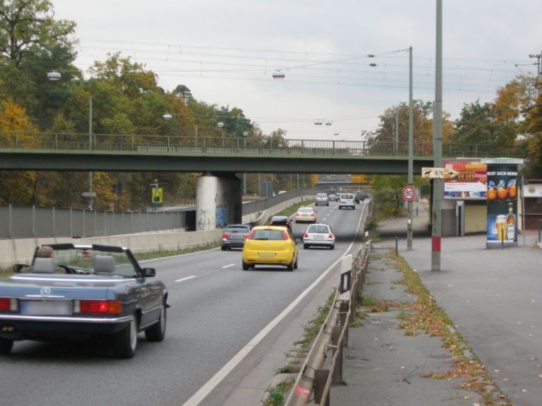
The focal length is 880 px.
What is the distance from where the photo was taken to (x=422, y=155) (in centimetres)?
5763

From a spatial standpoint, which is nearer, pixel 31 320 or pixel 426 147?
pixel 31 320

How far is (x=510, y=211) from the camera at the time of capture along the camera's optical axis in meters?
40.3

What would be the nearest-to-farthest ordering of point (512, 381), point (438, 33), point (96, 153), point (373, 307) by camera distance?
1. point (512, 381)
2. point (373, 307)
3. point (438, 33)
4. point (96, 153)

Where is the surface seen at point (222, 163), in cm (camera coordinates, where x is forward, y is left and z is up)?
(5888, 324, 260)

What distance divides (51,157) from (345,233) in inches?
1046

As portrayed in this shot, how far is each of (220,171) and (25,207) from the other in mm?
29855

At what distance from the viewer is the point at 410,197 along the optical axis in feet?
135

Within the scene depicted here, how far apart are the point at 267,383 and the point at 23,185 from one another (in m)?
68.1

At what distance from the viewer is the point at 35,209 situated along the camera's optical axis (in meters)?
32.4

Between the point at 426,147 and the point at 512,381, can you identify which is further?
the point at 426,147

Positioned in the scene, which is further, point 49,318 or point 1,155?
point 1,155

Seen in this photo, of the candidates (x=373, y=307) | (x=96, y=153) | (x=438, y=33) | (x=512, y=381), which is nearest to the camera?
(x=512, y=381)

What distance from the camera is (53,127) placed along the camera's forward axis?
78.6 meters

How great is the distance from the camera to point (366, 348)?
11.2 m

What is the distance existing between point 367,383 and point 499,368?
1585 millimetres

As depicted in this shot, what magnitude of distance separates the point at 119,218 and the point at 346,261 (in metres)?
34.8

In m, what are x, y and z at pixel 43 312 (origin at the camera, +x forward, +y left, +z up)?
(9.44, 2.43, -1.17)

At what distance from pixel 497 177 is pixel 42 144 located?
29.8 metres

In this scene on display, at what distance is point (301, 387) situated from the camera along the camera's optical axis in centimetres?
574

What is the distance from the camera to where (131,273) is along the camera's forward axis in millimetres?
10834

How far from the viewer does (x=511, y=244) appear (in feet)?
132

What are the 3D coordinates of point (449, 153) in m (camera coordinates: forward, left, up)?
(61.13, -12.37, 3.46)
